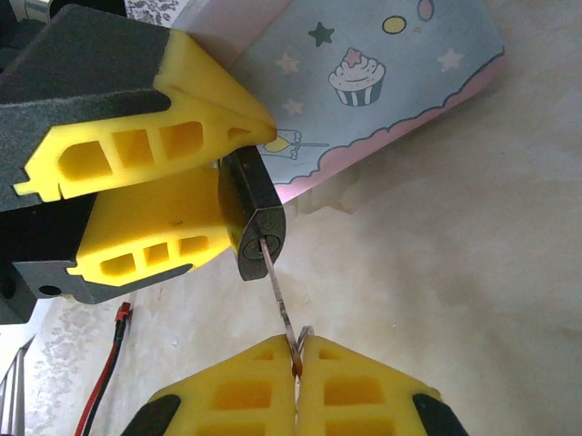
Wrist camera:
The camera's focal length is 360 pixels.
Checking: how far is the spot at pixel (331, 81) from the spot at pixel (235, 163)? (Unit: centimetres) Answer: 4.2 centimetres.
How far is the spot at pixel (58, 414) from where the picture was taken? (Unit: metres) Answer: 0.306 metres.
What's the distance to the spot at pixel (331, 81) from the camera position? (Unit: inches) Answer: 4.4 inches.
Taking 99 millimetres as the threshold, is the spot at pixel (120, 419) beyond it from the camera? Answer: Yes.
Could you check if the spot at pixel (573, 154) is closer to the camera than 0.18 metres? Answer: Yes.
